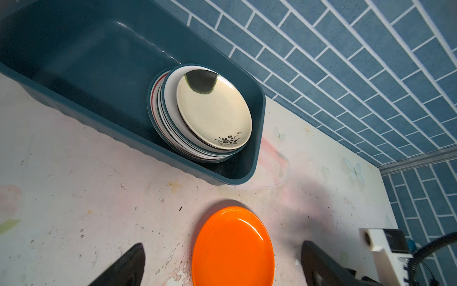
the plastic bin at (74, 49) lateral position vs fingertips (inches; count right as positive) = -9.4
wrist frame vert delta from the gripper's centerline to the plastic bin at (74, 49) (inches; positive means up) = 4.6
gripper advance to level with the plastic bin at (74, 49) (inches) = 9.8
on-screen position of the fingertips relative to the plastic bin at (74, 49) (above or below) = below
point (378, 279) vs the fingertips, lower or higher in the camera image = lower
